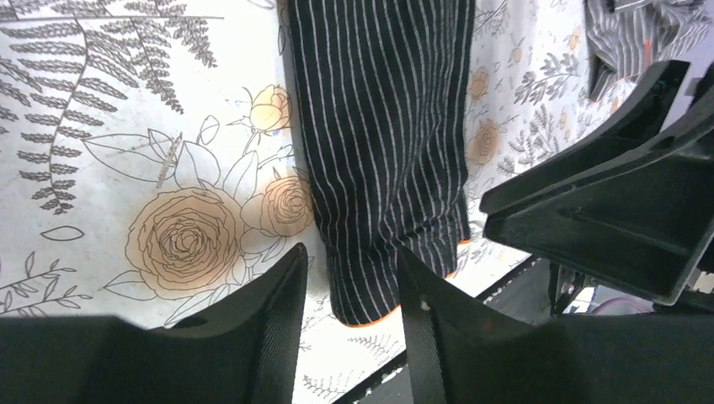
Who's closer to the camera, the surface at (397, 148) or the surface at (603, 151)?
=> the surface at (397, 148)
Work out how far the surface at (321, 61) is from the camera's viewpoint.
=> 13.8 cm
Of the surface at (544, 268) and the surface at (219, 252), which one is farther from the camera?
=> the surface at (544, 268)
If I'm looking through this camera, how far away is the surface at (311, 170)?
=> 15.1 cm
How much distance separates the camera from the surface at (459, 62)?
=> 17.8 cm
